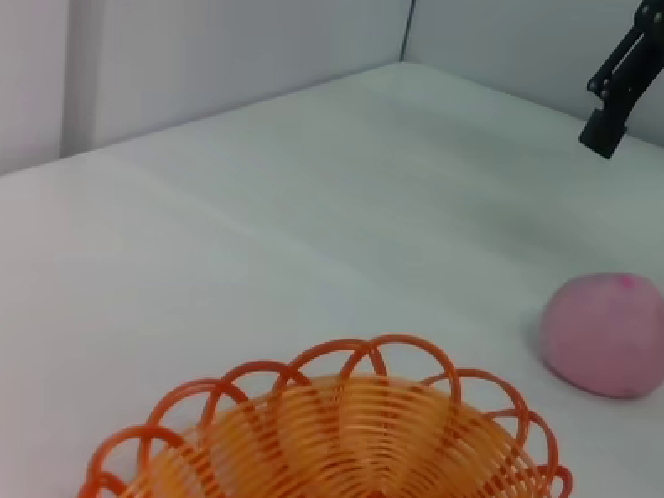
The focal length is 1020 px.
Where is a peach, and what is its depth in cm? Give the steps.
Location: (606, 334)
Edge pixels: (605, 274), (605, 396)
Span in pixels = 396 − 274 = 122 px
True span ≈ 5.7 cm
Distance = focal length × true span / span in pixels = 1020 × 5.7 / 122 = 47.7 cm
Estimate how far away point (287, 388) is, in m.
0.359
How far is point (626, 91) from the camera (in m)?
0.487
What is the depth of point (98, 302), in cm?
45.1
